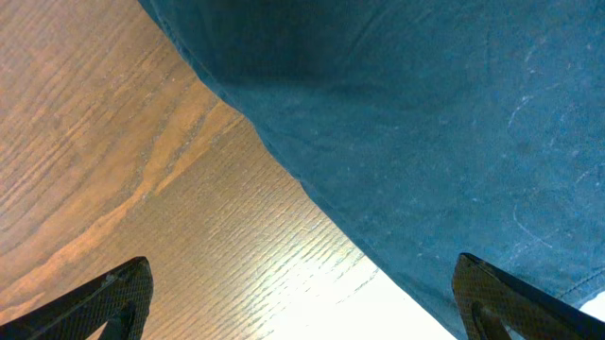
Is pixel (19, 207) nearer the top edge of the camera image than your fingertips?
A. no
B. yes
B. yes

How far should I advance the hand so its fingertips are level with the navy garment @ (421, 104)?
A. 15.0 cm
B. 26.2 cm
A. 15.0 cm

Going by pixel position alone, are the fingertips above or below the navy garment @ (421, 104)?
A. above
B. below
B. below

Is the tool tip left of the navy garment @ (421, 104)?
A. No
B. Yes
B. Yes

